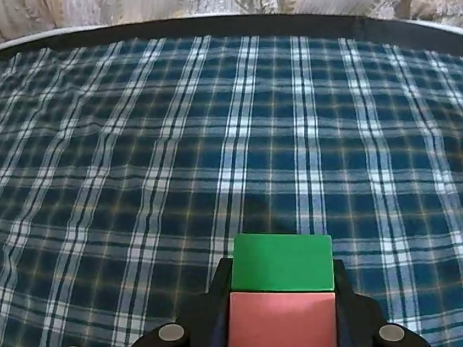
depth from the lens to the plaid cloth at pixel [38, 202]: around 15.2 centimetres
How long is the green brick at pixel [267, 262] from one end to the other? around 3.0 centimetres
